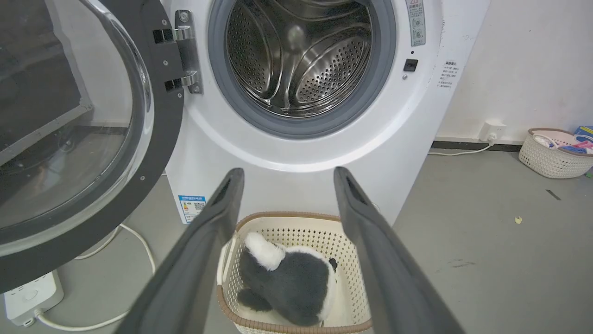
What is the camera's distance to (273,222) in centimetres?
53.6

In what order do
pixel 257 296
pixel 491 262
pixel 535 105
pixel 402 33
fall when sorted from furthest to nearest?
pixel 535 105 > pixel 491 262 > pixel 257 296 > pixel 402 33

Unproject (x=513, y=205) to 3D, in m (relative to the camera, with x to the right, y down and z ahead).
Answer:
(0.822, 0.157, 0.805)

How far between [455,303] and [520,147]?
3.434 ft

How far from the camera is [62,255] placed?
30.2cm

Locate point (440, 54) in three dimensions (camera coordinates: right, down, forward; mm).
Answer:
(259, -192, 385)

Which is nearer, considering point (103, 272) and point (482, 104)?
point (103, 272)

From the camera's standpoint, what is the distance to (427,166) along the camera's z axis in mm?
985

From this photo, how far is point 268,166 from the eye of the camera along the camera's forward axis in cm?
52.4

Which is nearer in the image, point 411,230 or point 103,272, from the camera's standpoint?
point 103,272

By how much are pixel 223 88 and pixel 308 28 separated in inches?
16.09

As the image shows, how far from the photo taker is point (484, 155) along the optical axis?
108.2cm

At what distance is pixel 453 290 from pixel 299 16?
2.810ft

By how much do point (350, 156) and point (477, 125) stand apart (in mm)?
932

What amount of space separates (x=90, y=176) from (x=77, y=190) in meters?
0.025

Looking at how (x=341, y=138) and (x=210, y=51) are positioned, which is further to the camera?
(x=341, y=138)

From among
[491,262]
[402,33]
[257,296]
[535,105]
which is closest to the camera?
[402,33]

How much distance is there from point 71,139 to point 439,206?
976 mm

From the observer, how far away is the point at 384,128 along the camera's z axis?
484mm

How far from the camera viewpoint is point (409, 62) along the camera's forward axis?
1.351 feet

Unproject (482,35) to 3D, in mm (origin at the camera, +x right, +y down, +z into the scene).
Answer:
(727, -493, 824)

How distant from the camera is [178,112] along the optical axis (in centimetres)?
40.0

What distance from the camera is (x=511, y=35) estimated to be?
0.821m
